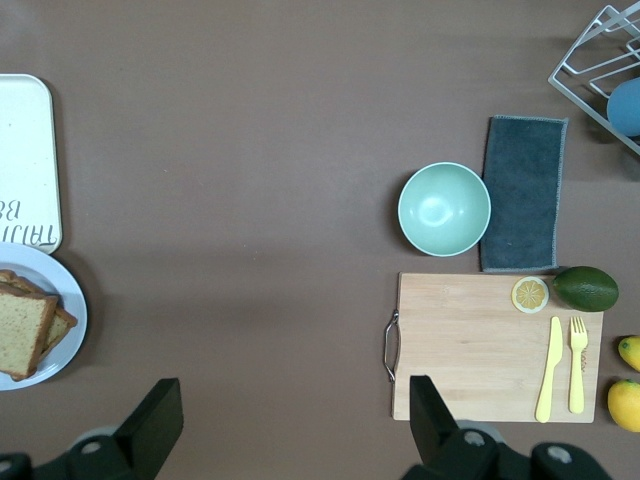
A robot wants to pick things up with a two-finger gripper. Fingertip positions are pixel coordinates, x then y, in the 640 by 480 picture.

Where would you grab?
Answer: [[570, 314], [588, 259]]

